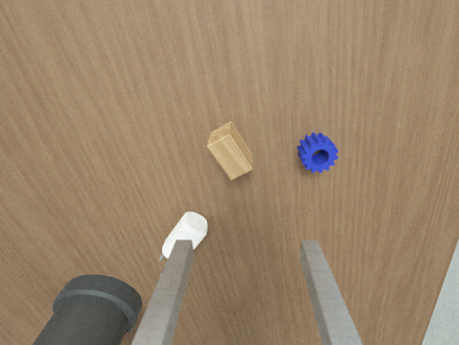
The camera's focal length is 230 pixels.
Query: How does the arm need to move the fingertips, in the gripper frame, to reach the block at (230, 150)? No need to be exact.
Result: Left 1 cm, then up 1 cm, then forward 7 cm.
Query: Is the separation between the plug at (186, 230) and the tool tip below 5.4 cm?
1. No
2. Yes
Result: 1.
Query: How far is the gear at (321, 156) from the end of the gripper fingers?
1. 11 cm
2. 7 cm
Result: 1.
Query: teleop check: sideways distance from claw to the spot at (266, 207)? No need to be exact.
Result: Right 2 cm.
Query: how far forward must the claw go to be level with the spot at (266, 207)
1. 4 cm
2. 10 cm
3. 6 cm
Result: 2.
